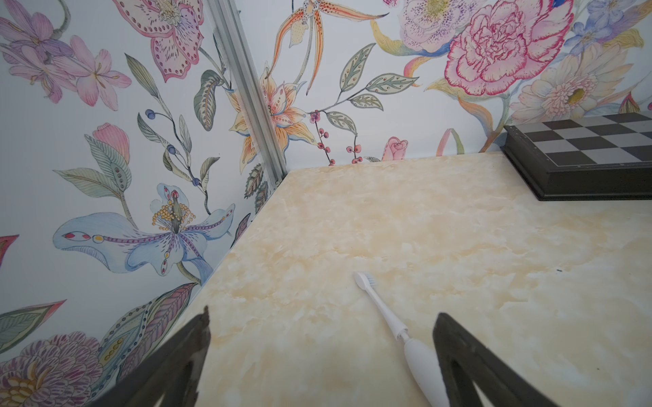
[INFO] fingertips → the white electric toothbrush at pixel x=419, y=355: 11.4 centimeters
